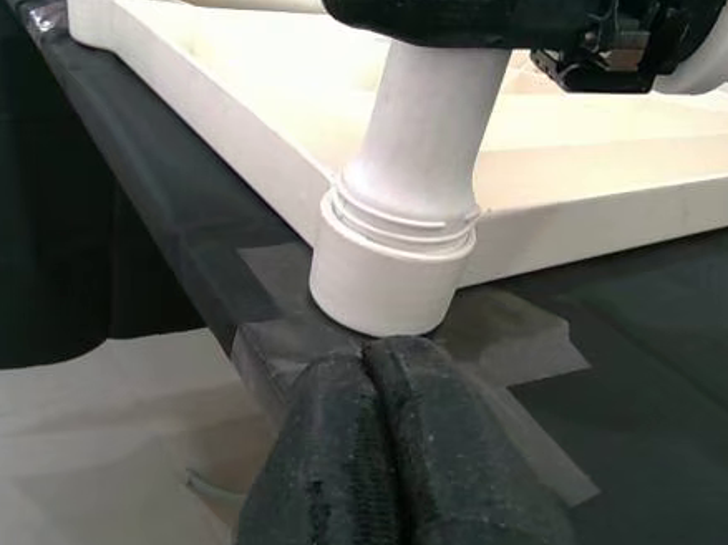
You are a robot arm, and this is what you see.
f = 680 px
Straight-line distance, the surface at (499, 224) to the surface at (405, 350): 6.6 inches.
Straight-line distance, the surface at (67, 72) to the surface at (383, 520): 15.8 inches.
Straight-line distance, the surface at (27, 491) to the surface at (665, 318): 33.6 inches.
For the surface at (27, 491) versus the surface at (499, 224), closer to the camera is the surface at (499, 224).
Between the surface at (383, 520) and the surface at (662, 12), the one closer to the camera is the surface at (383, 520).
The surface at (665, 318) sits 10.4 inches from the camera.
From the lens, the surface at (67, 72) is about 15.4 inches away.
